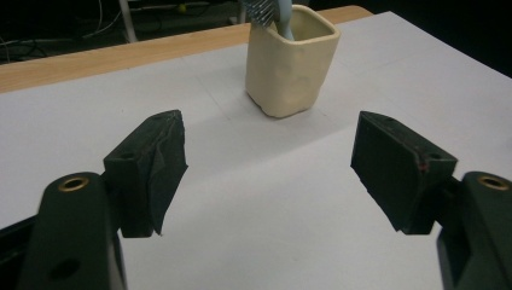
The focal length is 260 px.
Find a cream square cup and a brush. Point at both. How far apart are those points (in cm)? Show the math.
Cream square cup: at (289, 63), depth ≈ 27.1 cm
Brush: at (269, 15), depth ≈ 25.8 cm
Difference across the image ≈ 4.9 cm
Depth difference = 27.1 − 25.8 = 1.3 cm
Straight-line distance = √(difference across the image² + depth difference²) = √(4.9² + 1.3²) = 5.1 cm
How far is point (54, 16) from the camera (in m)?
1.51
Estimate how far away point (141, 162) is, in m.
0.07
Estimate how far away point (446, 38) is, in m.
0.70
